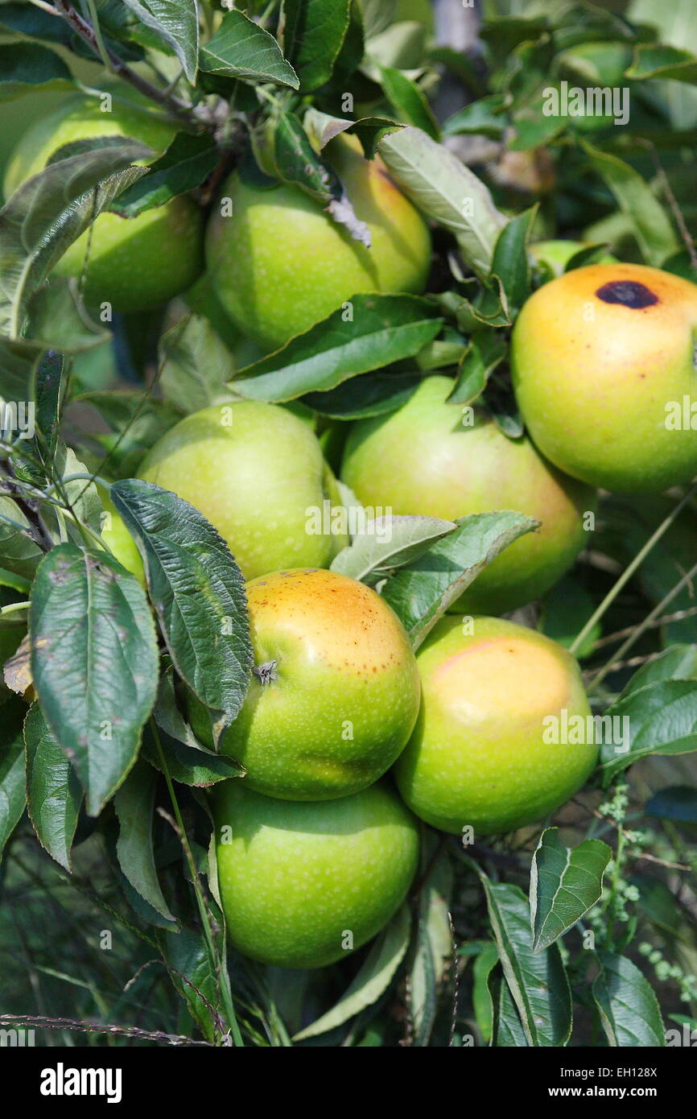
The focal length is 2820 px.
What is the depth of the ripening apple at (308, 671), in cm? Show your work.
Opposite edges: (319, 569), (319, 801)
Real size: about 6.8 cm
Size in pixels = 801 - 569 = 232 px
Depth = focal length * real size / size in pixels = 2820 * 6.8 / 232 = 82.7 cm
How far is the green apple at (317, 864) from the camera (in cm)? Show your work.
Opposite edges: (216, 864), (418, 864)
Real size: about 6.1 cm
Size in pixels = 418 - 216 = 202 px
Depth = focal length * real size / size in pixels = 2820 * 6.1 / 202 = 85.2 cm
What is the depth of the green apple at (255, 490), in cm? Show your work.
Opposite edges: (181, 420), (330, 564)
Real size: about 6.4 cm
Size in pixels = sqrt((330 - 181)^2 + (564 - 420)^2) = 207 px
Depth = focal length * real size / size in pixels = 2820 * 6.4 / 207 = 87.2 cm
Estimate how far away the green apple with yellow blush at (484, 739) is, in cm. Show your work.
Opposite edges: (492, 618), (492, 835)
Real size: about 6.7 cm
Size in pixels = 835 - 618 = 217 px
Depth = focal length * real size / size in pixels = 2820 * 6.7 / 217 = 87.1 cm
